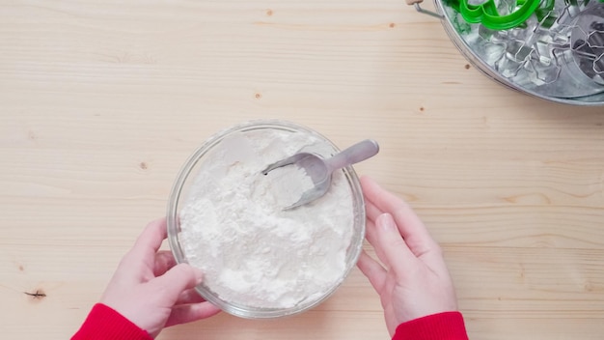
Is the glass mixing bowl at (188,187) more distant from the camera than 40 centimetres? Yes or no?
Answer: Yes
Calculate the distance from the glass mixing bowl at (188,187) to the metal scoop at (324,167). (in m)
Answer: 0.155 metres
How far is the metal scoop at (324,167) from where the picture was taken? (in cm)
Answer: 83.8 centimetres
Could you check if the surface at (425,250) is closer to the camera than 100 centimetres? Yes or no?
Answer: Yes
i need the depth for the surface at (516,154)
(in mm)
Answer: 947 millimetres
